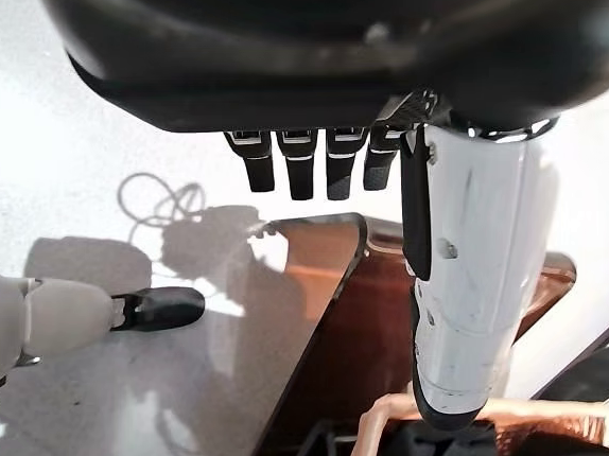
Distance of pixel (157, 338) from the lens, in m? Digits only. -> 0.511
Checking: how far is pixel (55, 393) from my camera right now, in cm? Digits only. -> 46.6
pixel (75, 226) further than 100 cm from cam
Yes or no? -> no
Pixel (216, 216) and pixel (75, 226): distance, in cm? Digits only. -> 19.7
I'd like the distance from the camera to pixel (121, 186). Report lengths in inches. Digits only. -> 21.0
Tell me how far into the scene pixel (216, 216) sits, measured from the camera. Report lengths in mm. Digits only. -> 568
